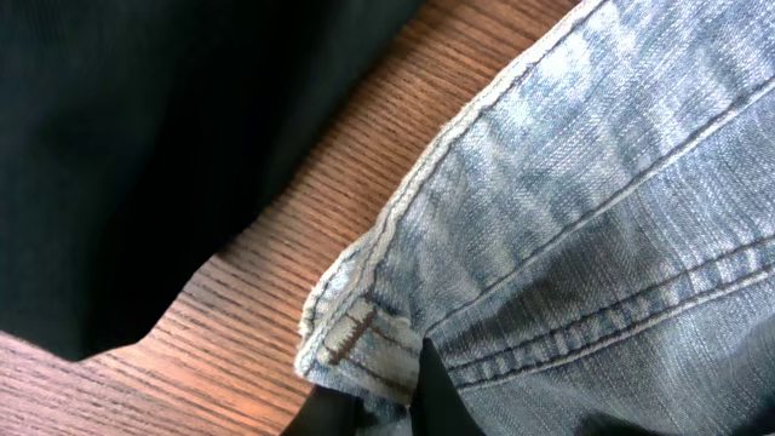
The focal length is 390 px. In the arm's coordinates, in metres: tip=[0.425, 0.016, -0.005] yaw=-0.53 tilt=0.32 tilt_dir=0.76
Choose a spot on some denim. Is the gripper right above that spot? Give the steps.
Denim: pixel (563, 252)
Where the gripper would land: (384, 358)
Error right in the image ≈ 0.045 m
Error up in the image ≈ 0.025 m
Image right, in the arm's axes = (cos(yaw), sin(yaw)) = (cos(-0.53), sin(-0.53)) = (0.863, -0.506)
Image up, in the arm's axes = (-sin(yaw), cos(yaw)) = (0.506, 0.863)
Move = error right * image right + error up * image up = 0.045 * (0.863, -0.506) + 0.025 * (0.506, 0.863) = (0.051, -0.001) m
Target = tip + move = (0.425, 0.016) + (0.051, -0.001) = (0.476, 0.015) m
Distance to move = sqrt(0.051^2 + (-0.001)^2) = 0.051 m
Lined up (within 0.02 m)? 0.051 >= 0.02, so no
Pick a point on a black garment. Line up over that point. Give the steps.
Black garment: pixel (171, 96)
Where the gripper would land: (384, 358)
Error right in the image ≈ -0.031 m
Error up in the image ≈ 0.056 m
Image right, in the arm's axes = (cos(yaw), sin(yaw)) = (cos(-0.53), sin(-0.53)) = (0.863, -0.506)
Image up, in the arm's axes = (-sin(yaw), cos(yaw)) = (0.506, 0.863)
Move = error right * image right + error up * image up = -0.031 * (0.863, -0.506) + 0.056 * (0.506, 0.863) = (0.002, 0.064) m
Target = tip + move = (0.425, 0.016) + (0.002, 0.064) = (0.427, 0.080) m
Distance to move = sqrt(0.002^2 + 0.064^2) = 0.064 m
Lined up before the move (within 0.02 m)? 0.064 >= 0.02, so no
